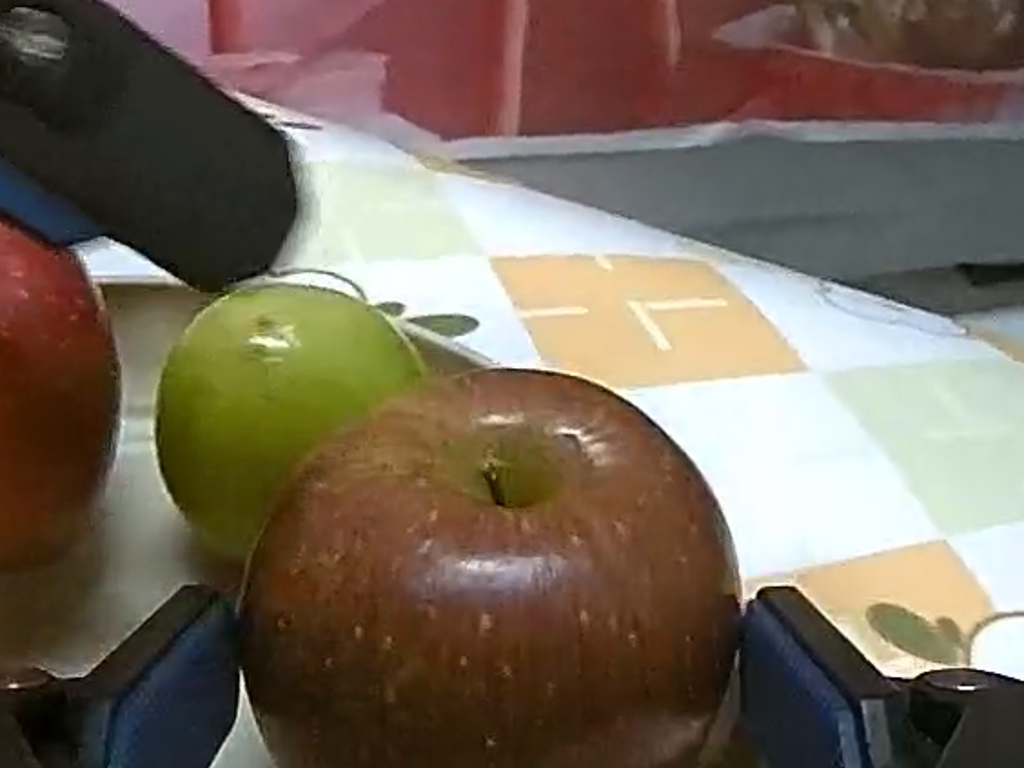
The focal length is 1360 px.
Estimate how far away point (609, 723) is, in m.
0.130
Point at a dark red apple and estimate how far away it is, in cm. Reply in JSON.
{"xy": [489, 589], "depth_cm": 13.1}
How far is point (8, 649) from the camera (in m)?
0.199
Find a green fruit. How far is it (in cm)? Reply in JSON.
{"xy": [267, 369], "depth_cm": 19.6}
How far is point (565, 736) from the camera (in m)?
0.129
